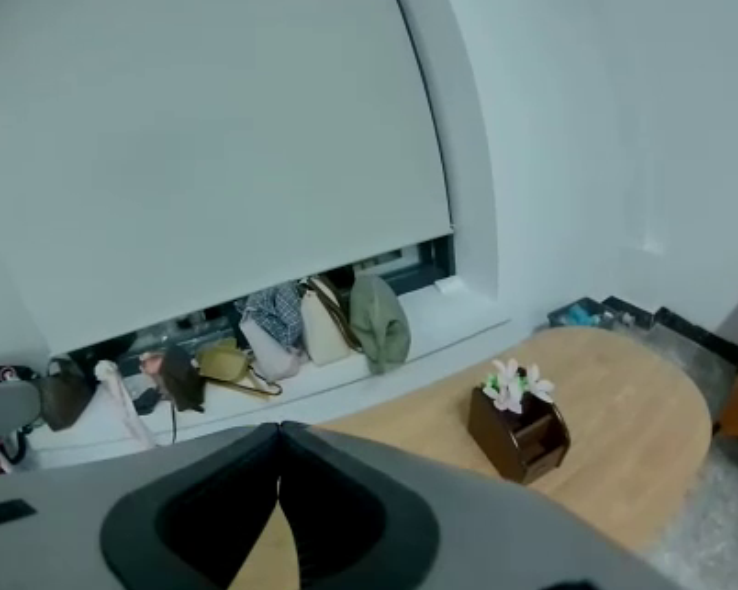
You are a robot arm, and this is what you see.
pixel (430, 107) distance to camera (cm) ... 97.1
lens-to-pixel (347, 223) distance (cm) ... 96.3
sensor-to-pixel (366, 385) distance (cm) ... 98.1
larger camera distance pixel (78, 85) or pixel (142, 379) ... pixel (142, 379)
